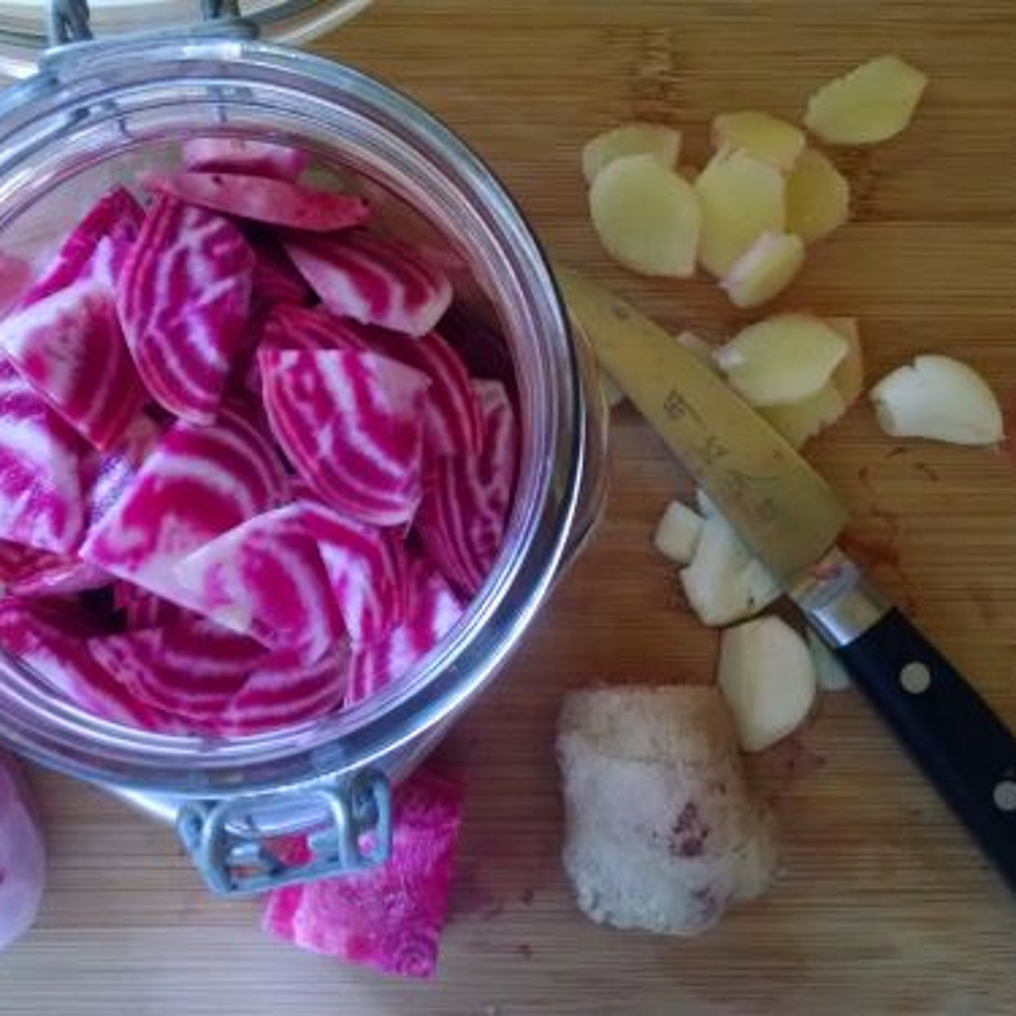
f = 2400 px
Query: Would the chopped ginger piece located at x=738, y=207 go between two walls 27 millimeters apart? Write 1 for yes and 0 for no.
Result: 1
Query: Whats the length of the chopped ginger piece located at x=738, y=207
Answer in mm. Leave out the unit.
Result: 23
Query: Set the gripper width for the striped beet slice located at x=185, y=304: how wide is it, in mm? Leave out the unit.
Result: 20
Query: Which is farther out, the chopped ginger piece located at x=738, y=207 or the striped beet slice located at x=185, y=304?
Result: chopped ginger piece
